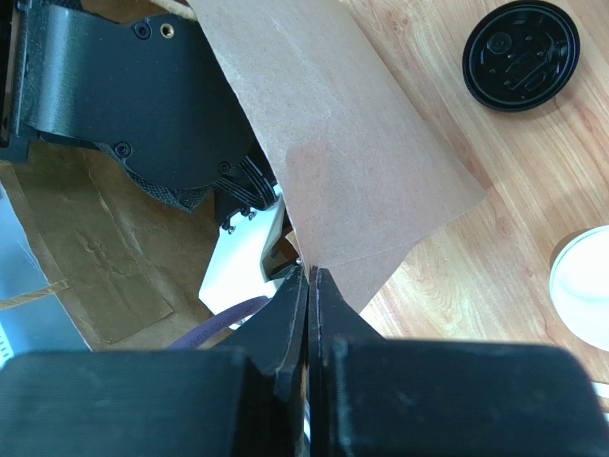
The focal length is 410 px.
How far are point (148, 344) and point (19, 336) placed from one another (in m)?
0.484

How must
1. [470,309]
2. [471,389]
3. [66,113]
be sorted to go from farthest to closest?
[470,309], [66,113], [471,389]

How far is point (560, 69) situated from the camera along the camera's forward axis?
338 mm

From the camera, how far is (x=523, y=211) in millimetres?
387

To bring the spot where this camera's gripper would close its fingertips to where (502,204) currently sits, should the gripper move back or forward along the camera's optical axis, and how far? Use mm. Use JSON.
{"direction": "forward", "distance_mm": 244}

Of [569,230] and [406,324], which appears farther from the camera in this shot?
[406,324]

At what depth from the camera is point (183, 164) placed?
137 mm

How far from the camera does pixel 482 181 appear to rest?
398mm

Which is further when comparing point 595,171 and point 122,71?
point 595,171

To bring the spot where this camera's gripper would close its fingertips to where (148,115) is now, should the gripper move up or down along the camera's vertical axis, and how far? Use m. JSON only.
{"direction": "up", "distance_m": 0.051}

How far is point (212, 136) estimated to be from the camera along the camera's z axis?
13.9 cm

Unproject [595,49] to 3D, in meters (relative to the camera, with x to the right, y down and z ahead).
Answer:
(0.256, -0.157, 0.353)

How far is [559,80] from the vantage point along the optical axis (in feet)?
1.114

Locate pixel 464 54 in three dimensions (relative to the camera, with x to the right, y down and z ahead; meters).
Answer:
(0.146, -0.158, 0.368)

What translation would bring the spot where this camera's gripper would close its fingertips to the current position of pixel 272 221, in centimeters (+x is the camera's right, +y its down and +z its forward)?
(-1.8, -2.1, 7.2)

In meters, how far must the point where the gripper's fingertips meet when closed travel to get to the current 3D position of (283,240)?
0.075

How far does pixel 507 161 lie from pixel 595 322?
0.168 meters

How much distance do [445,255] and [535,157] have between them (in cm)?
12.5

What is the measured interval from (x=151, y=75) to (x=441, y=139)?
342 mm

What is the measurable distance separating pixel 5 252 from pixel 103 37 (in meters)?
0.723

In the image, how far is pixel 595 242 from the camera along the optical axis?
27.9 cm

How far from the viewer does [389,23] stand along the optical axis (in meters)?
0.417

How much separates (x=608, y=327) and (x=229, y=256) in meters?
0.264

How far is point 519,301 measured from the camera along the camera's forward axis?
39.6cm

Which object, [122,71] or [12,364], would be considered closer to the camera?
[12,364]

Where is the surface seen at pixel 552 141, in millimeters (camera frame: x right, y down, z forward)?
(229, -80, 372)

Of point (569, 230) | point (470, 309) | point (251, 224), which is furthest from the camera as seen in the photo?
point (470, 309)
